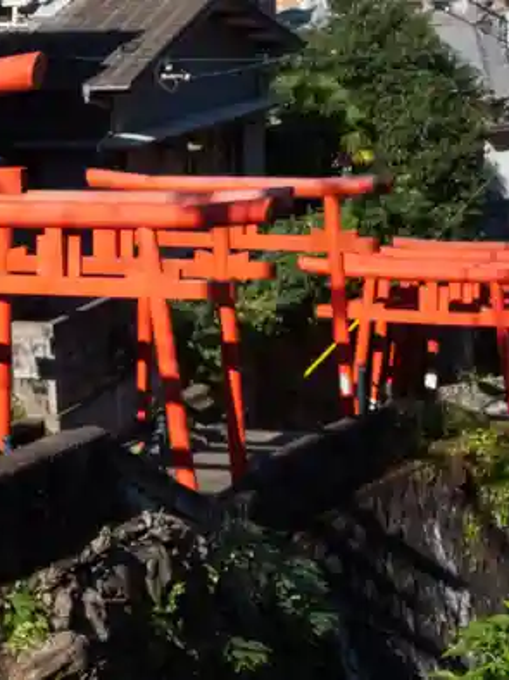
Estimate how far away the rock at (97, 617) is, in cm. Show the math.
Edge pixels: (90, 587), (101, 641)
Real size ≈ 26.8 cm
Apparent size = √((101 - 90)² + (641 - 587)²) = 55 px
Focal length ≈ 1880 px
Depth = focal length × real size / apparent size = 1880 × 26.8 / 55 = 916.1 cm
